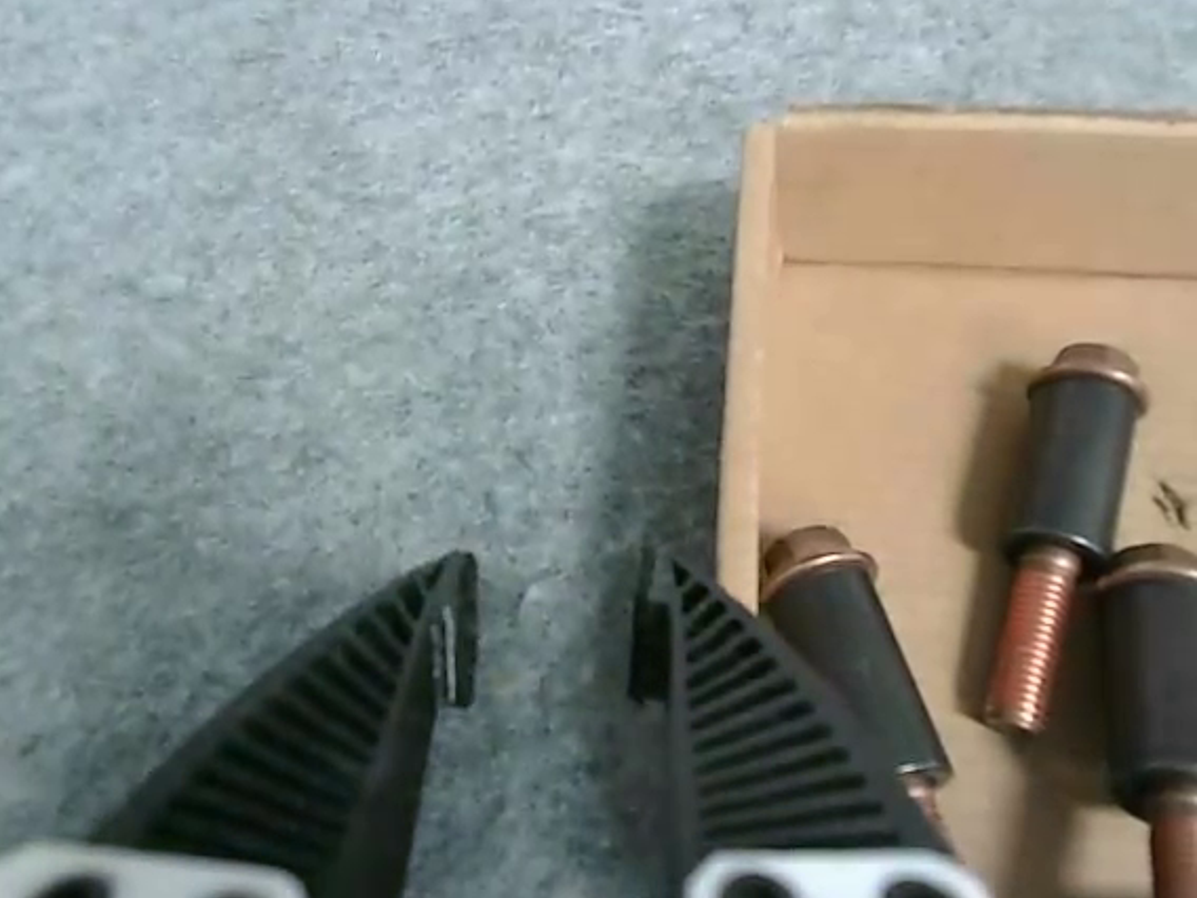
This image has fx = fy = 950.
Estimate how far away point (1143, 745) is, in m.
0.14
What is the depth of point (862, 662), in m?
0.15
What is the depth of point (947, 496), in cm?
18.1
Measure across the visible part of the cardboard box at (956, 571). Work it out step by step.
Actual span ≈ 12.6 cm
Endpoints: (948, 818), (971, 115)
Apparent span = √((971 − 948)² + (818 − 115)²) = 703 px
